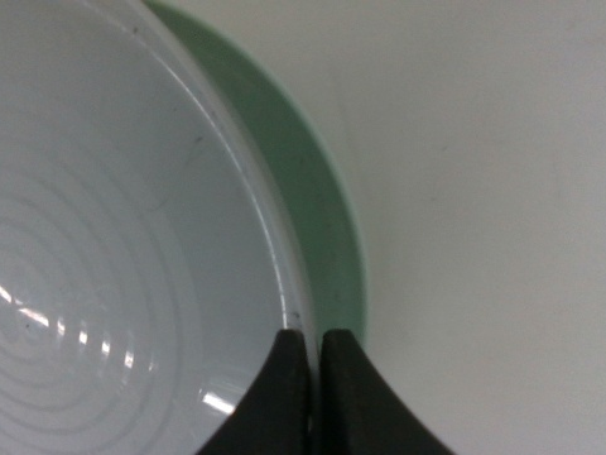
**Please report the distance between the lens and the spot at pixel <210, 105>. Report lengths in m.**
It's about 0.18 m away.

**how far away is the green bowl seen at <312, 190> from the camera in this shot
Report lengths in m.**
Its depth is about 0.19 m.

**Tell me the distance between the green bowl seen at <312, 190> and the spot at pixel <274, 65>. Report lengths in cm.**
Estimated: 4 cm.

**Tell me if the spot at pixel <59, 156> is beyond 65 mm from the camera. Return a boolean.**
True

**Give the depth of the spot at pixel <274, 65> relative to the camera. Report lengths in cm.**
About 19 cm.

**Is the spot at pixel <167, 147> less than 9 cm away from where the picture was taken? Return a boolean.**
False

